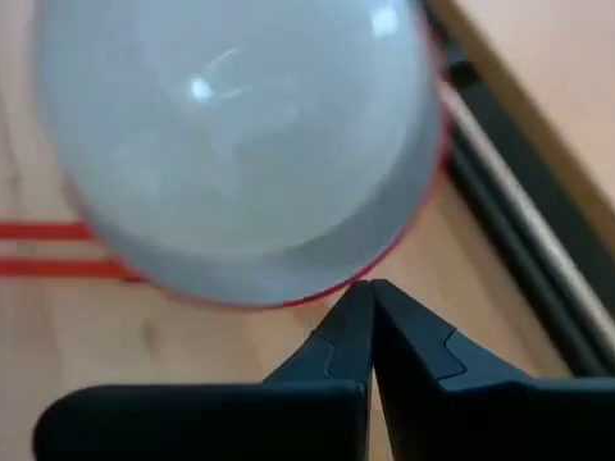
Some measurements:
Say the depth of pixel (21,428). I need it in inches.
8.4
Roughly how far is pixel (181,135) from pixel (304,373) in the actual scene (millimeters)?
71
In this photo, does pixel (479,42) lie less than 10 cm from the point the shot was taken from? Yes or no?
no
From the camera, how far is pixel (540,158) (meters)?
0.282
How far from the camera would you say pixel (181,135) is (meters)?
0.107
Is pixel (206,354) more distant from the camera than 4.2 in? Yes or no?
yes
